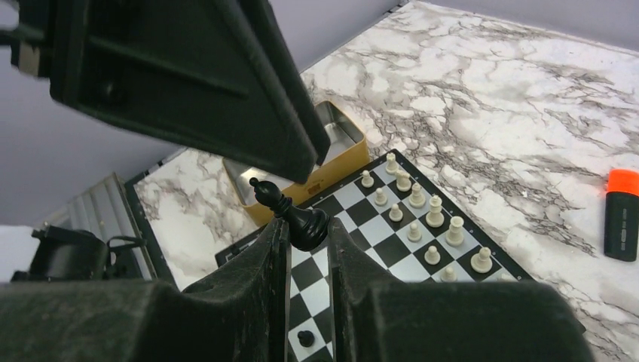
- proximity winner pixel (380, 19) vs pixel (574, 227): pixel (574, 227)
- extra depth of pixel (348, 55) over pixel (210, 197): 14 centimetres
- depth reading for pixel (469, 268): 33 centimetres
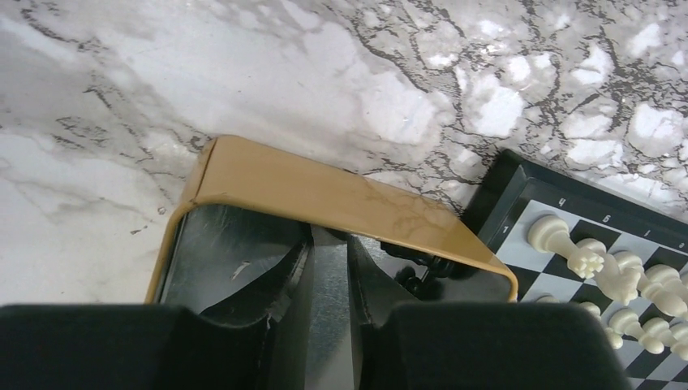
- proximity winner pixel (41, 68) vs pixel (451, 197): pixel (41, 68)
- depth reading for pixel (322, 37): 12 centimetres
